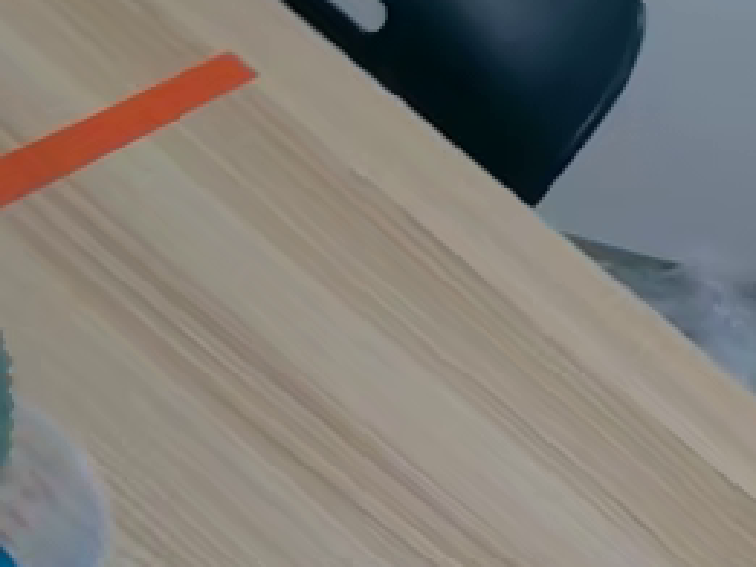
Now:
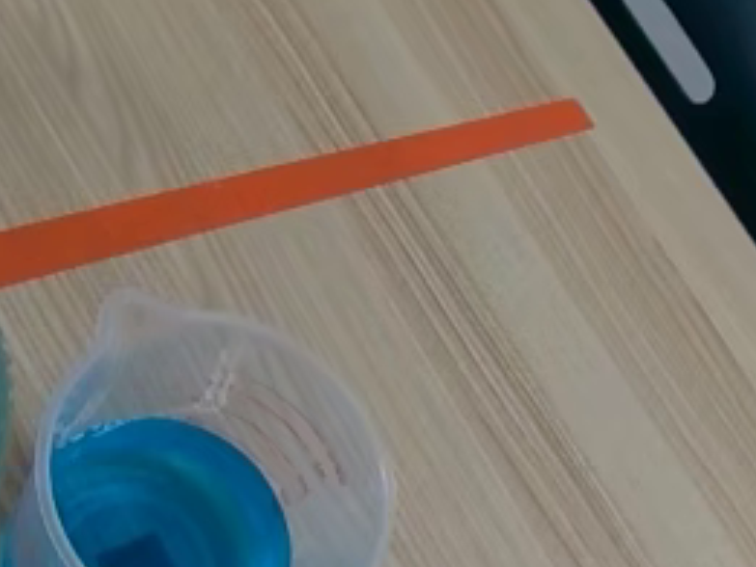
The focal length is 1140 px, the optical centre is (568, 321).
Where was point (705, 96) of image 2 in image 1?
[378, 23]
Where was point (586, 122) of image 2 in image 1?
[249, 73]
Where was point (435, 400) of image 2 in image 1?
[159, 391]
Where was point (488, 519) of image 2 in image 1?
[249, 491]
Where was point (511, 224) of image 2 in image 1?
[193, 194]
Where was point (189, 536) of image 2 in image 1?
out of view
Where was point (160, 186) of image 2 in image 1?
out of view
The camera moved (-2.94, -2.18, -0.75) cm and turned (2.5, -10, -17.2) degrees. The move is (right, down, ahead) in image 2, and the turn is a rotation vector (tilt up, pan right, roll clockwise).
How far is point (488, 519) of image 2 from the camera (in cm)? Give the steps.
In image 1: (249, 491)
Lens distortion: small
Corrected for the turn = (249, 491) rotated by (-2.5, 10, 17.2) degrees = (410, 464)
Disparity in x = 410 - 488 = -78 px
Pixels from centre = 410 - 568 = -158 px
Depth = (focal length × move right - pixels from centre × move ahead) / disparity = (1140 × (-2.94) - (-158) × (-0.75)) / (-78) = (-3351.6 - 118.5) / (-78) = -3470.1 / (-78) = 44.5 cm
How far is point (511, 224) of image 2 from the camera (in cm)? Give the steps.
In image 1: (193, 194)
Lens distortion: small
Corrected for the turn = (193, 194) rotated by (-2.5, 10, 17.2) degrees = (446, 176)
Disparity in x = 446 - 511 = -65 px
Pixels from centre = 446 - 568 = -122 px
Depth = (focal length × move right - pixels from centre × move ahead) / disparity = (1140 × (-2.94) - (-122) × (-0.75)) / (-65) = (-3351.6 - 91.5) / (-65) = -3443.1 / (-65) = 53.0 cm
